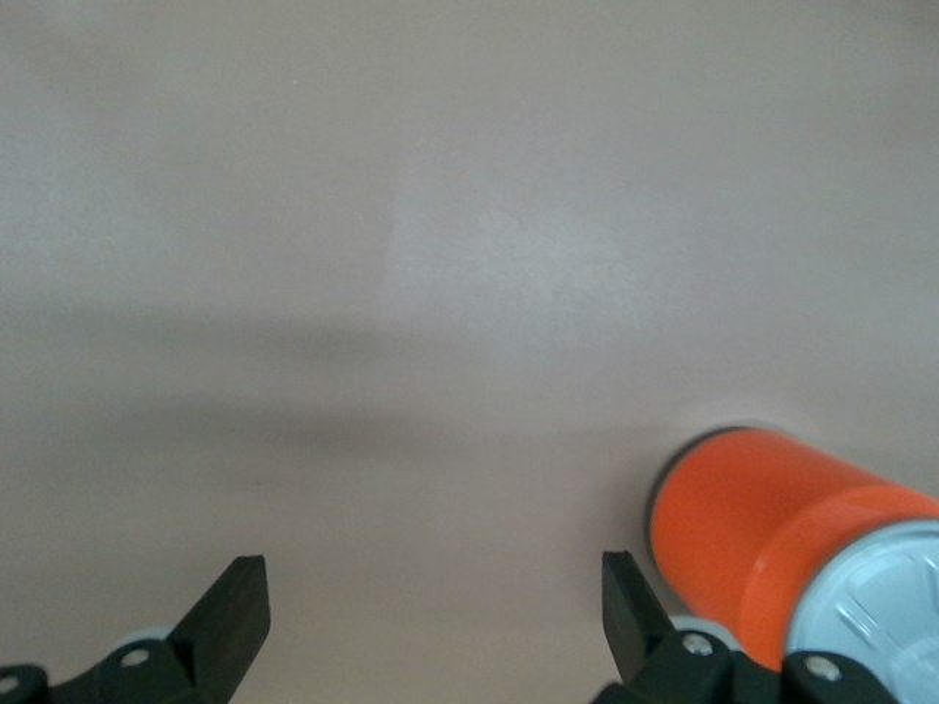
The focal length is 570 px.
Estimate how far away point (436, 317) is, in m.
0.503
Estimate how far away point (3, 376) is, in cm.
48.4
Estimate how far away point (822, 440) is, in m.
0.541
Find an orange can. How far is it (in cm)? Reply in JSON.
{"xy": [757, 509], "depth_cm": 40.1}
